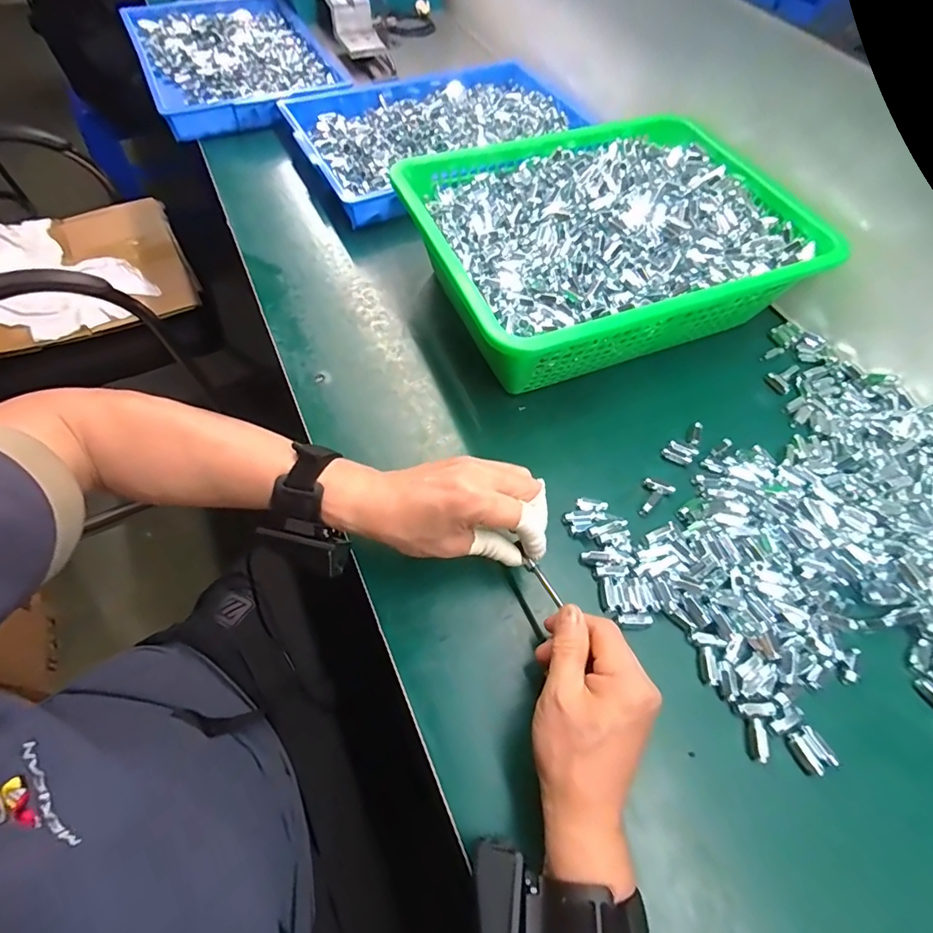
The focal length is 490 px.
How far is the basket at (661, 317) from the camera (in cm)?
54.7
